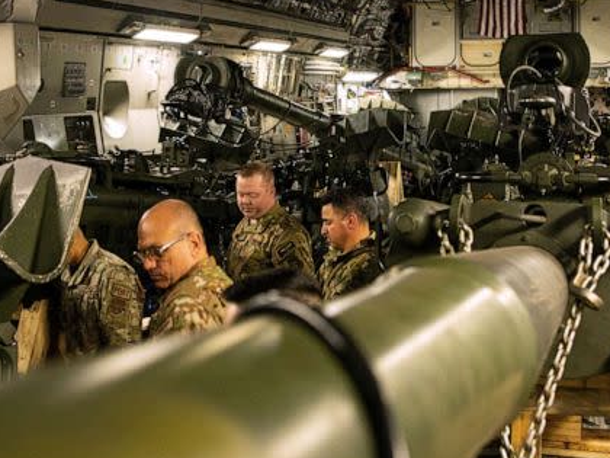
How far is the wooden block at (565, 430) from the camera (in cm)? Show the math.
Endpoints: (545, 428), (581, 428)
Real span ≈ 21.3 cm
Span in pixels = 581 - 545 = 36 px
Focal length ≈ 840 px
Depth = focal length × real span / span in pixels = 840 × 21.3 / 36 = 497.0 cm
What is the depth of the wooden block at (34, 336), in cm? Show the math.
Endpoints: (31, 305), (33, 369)
Real span ≈ 30.1 cm
Span in pixels = √((33 - 31)² + (369 - 305)²) = 64 px
Depth = focal length × real span / span in pixels = 840 × 30.1 / 64 = 395.1 cm
